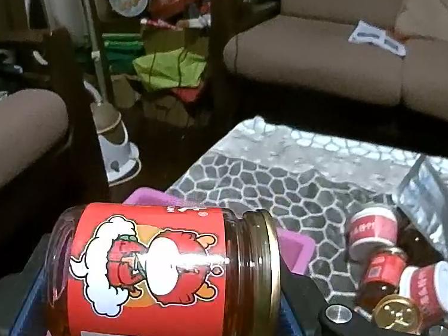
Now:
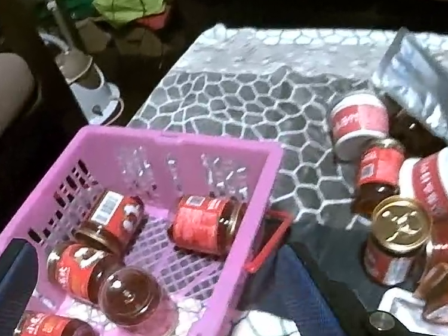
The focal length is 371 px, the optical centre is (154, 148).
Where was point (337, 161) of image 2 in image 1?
[348, 260]
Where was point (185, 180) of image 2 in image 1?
hidden
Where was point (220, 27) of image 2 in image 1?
[260, 120]
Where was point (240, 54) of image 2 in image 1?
[275, 150]
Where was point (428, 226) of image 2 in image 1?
[418, 322]
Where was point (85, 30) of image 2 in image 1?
[117, 85]
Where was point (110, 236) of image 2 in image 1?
hidden
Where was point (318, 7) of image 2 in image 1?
[343, 113]
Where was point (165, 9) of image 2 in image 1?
[199, 84]
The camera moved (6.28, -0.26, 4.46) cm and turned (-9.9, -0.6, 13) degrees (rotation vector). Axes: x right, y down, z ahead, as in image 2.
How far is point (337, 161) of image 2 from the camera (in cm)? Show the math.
In image 1: (348, 260)
Lens distortion: too large to triangulate
Depth by eye ≈ 35.6 cm
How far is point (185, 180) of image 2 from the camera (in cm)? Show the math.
In image 1: hidden, so can't triangulate
Depth by eye ≈ 34.2 cm
